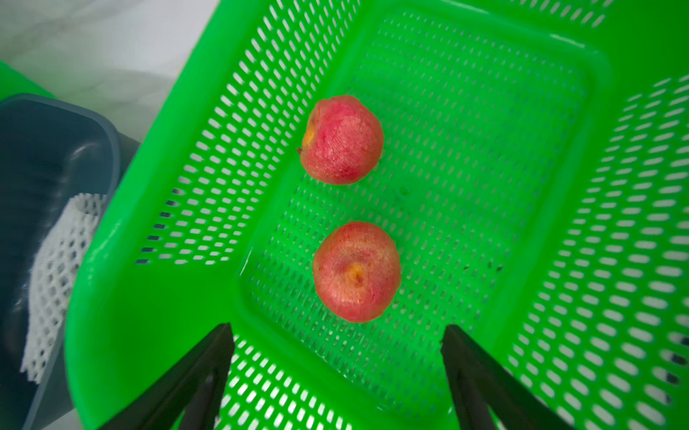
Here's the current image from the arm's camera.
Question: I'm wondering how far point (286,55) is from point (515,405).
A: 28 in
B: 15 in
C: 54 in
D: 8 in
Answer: D

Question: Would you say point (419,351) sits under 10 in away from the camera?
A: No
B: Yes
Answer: B

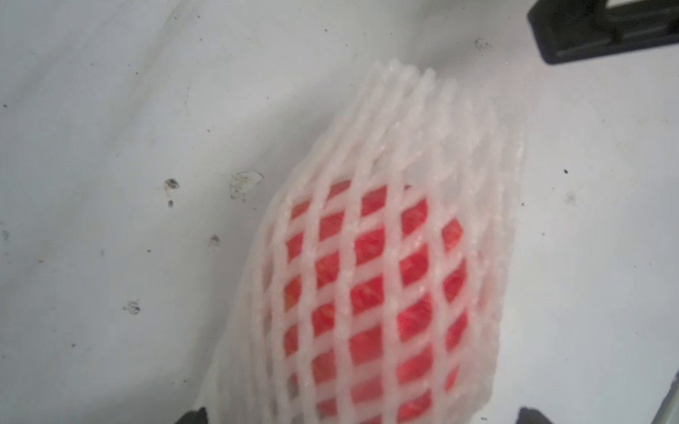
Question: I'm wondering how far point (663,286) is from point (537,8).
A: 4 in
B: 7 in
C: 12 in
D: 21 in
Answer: B

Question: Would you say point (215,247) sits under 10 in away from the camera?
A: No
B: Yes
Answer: B

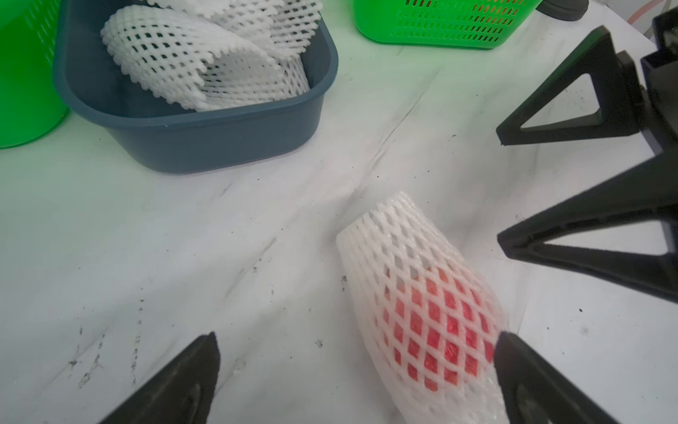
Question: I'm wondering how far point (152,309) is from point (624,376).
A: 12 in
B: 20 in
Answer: A

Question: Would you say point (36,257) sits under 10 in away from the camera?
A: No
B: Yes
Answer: B

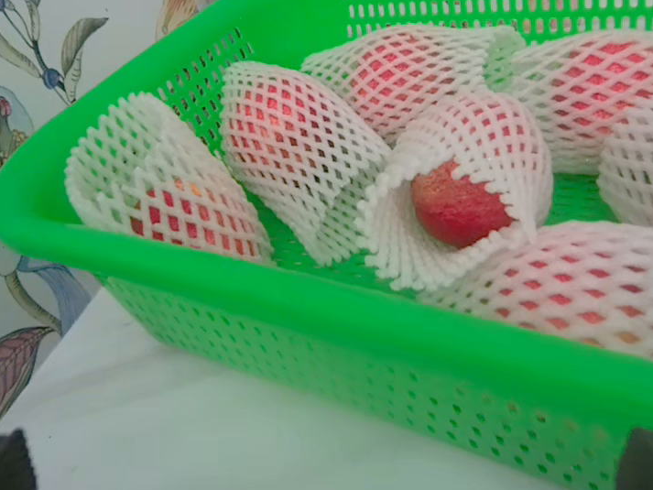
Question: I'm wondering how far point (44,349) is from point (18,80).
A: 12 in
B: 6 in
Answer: B

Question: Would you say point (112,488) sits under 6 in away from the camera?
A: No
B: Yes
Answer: A

